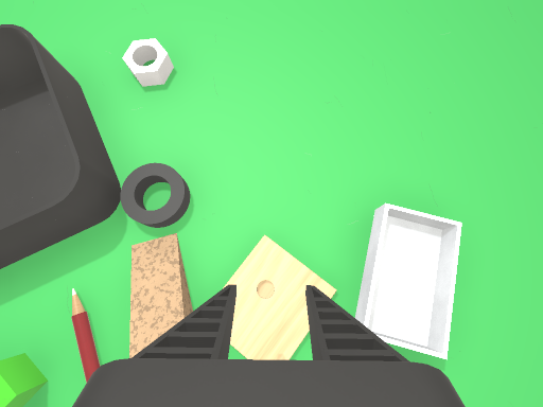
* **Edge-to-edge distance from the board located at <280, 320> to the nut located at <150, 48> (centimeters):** 19
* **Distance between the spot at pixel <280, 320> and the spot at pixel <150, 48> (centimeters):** 29
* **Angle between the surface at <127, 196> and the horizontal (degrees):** 0
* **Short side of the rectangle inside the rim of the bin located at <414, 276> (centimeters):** 6
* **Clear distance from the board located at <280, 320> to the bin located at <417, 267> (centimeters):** 2
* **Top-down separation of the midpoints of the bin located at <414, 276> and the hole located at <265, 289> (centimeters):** 12
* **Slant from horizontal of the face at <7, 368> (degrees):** 90
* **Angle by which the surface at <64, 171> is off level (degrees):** 0
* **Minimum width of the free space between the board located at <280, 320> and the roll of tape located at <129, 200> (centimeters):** 7
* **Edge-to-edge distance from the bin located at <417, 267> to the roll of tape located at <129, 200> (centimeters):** 17
